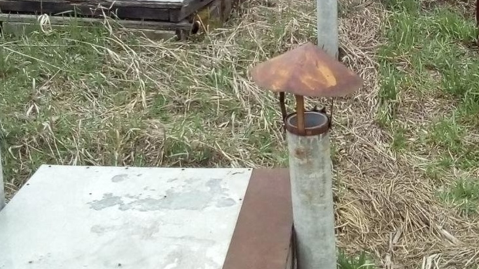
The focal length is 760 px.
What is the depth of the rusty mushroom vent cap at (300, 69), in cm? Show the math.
Edges: (250, 75), (361, 79)
Actual size ≈ 33.7 cm
Size in the image = √((361 − 250)² + (79 − 75)²) = 111 px
Depth = focal length × actual size / size in the image = 760 × 33.7 / 111 = 230.7 cm
